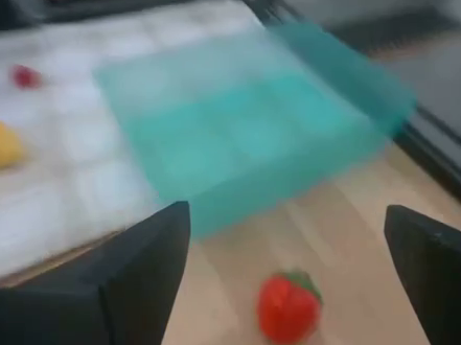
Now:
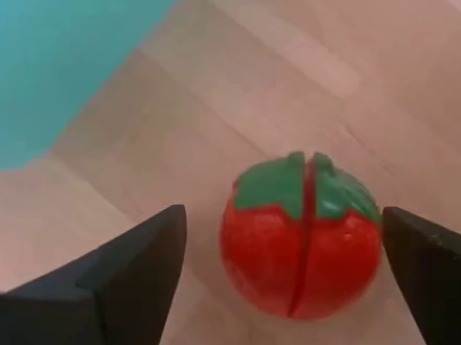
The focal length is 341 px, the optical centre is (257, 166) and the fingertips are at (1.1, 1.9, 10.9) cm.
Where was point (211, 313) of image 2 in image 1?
[238, 336]
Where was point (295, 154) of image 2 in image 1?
[300, 269]
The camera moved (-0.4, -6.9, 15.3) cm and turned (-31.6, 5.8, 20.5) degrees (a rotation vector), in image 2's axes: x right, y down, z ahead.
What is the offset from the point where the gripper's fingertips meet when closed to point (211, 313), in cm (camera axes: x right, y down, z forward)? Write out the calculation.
Match in image 1: (238, 336)
Lens distortion: small
With the camera's turn undone = (238, 336) rotated by (31.6, -5.8, -20.5) degrees = (230, 142)
Parallax in y = 142 - 313 = -171 px
Pixels from centre = 142 - 166 = -24 px
Depth = (focal length * move down - pixels from centre * move ahead) / parallax = (341 * (-6.9) - (-24) * 15.3) / (-171) = (-2352.9 - (-367.2)) / (-171) = -1985.7 / (-171) = 11.6 cm
Right of the camera = (x - centre x) * depth / focal length = (211 - 257) * 11.6 / 341 = -1.6 cm
Down from the camera = (y - centre y) * depth / focal length = (313 - 166) * 11.6 / 341 = 5.0 cm
Offset = (right, down, depth) - fingertips = (-1.6, 5.0, 11.6) - (1.1, 1.9, 10.9) = (-2.7, 3.1, 0.7) cm
Is that point where the fingertips would close? no
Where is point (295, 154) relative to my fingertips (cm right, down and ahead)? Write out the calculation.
Match in image 1: (300, 269)
Lens distortion: small
With the camera's turn undone = (300, 269) rotated by (31.6, -5.8, -20.5) degrees = (264, 64)
Parallax in y = 64 - 154 = -90 px
Pixels from centre = 64 - 166 = -102 px
Depth = (focal length * move down - pixels from centre * move ahead) / parallax = (341 * (-6.9) - (-102) * 15.3) / (-90) = (-2352.9 - (-1560.6)) / (-90) = -792.3 / (-90) = 8.8 cm
Right of the camera = (x - centre x) * depth / focal length = (295 - 257) * 8.8 / 341 = 1.0 cm
Down from the camera = (y - centre y) * depth / focal length = (154 - 166) * 8.8 / 341 = -0.3 cm
Offset = (right, down, depth) - fingertips = (1.0, -0.3, 8.8) - (1.1, 1.9, 10.9) = (-0.1, -2.2, -2.1) cm
Is that point where the fingertips would close? no
